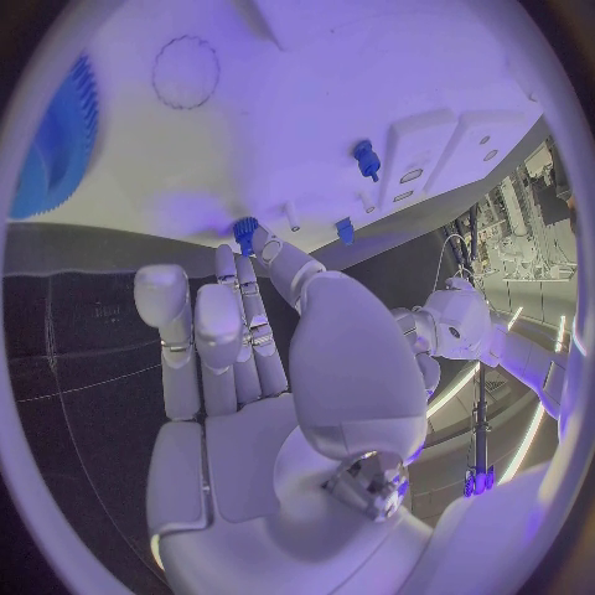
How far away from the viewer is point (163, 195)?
0.070 m

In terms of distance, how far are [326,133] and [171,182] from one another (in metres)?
0.086

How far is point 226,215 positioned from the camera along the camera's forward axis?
0.372 ft

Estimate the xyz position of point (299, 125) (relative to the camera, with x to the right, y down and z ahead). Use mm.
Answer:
(4, -68, 66)

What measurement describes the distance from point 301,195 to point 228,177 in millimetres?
61

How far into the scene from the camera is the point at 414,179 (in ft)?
0.390

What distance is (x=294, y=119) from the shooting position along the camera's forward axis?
6.2 centimetres

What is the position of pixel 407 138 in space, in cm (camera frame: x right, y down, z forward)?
(7.4, -8.2, 7.4)

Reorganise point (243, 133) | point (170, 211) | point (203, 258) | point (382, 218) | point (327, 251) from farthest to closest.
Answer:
point (327, 251), point (382, 218), point (203, 258), point (170, 211), point (243, 133)

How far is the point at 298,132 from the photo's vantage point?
6.9cm

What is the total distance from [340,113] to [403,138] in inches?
1.88

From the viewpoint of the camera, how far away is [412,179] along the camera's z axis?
0.391 ft

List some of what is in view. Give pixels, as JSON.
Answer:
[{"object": "blue gear", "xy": [56, 138]}]

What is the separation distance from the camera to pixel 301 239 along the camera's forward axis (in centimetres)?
21.1

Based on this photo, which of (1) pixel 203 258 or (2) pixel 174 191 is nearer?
(2) pixel 174 191

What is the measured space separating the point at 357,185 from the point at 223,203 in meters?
0.112

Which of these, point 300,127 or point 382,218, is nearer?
point 300,127

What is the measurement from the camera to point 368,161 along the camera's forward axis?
0.279ft
